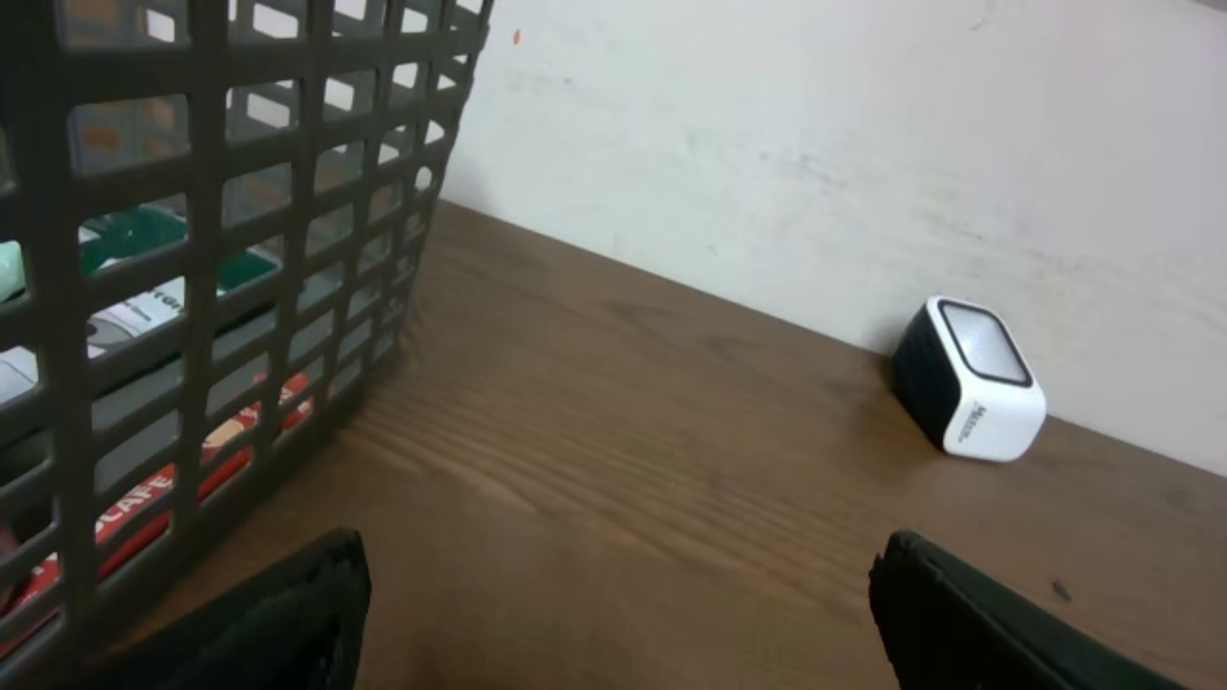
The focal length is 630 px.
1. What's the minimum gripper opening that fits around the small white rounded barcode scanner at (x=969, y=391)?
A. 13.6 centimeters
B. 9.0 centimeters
A
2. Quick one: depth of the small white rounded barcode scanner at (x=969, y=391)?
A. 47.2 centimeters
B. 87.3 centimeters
A
